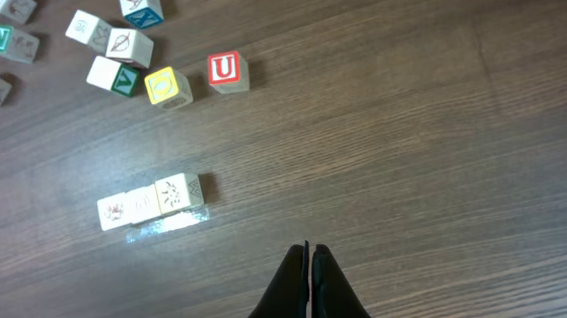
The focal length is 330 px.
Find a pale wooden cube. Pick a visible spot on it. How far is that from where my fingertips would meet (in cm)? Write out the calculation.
Where the fingertips would meet: pixel (308, 260), depth ≈ 9.5 cm
Pale wooden cube: pixel (87, 29), depth ≈ 33.5 cm
Forward = object depth − fingertip depth = 33.5 − 9.5 = 24.0 cm
Right of the fingertips ≈ -22.7 cm
Down from the fingertips ≈ -14.8 cm
Straight-line distance = √(forward² + right² + down²) = √(24.0² + (-22.7)² + (-14.8)²) = 36.2 cm
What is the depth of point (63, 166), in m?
0.35
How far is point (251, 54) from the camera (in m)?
0.34
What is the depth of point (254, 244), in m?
0.31
